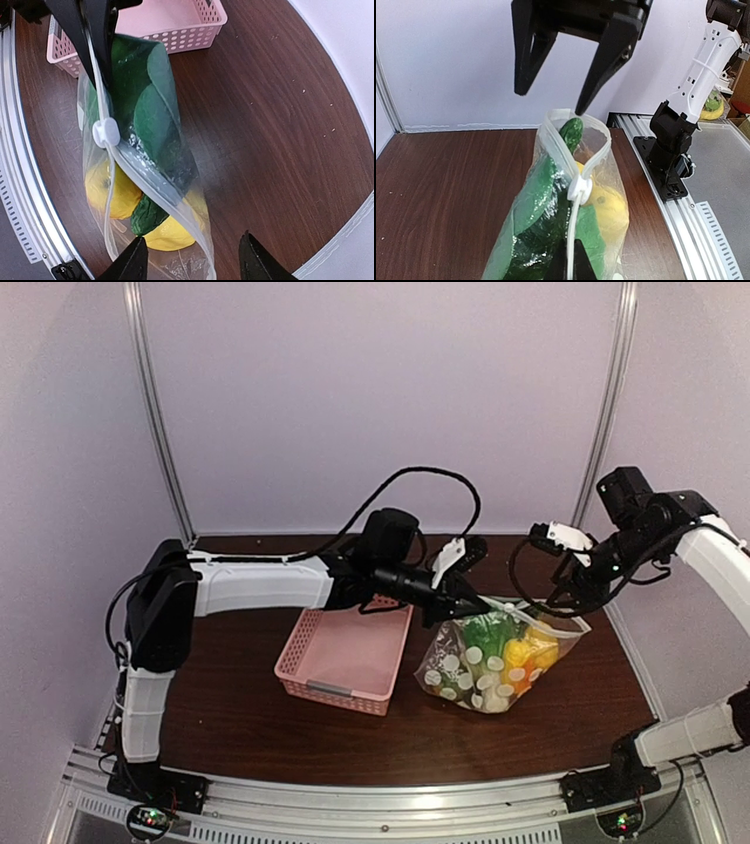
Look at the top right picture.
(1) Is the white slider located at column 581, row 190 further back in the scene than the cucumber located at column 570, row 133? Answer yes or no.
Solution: no
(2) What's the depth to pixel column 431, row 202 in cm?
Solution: 31.0
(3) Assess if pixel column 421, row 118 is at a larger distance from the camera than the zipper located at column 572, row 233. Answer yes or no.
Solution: yes
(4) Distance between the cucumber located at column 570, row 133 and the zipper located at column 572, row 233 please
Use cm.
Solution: 7.5
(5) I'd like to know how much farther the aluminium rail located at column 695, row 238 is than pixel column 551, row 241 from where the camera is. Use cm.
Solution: 19.2
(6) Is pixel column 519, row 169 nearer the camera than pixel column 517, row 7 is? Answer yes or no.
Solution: no
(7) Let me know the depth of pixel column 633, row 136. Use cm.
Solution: 51.5
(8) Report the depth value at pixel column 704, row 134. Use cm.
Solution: 55.8
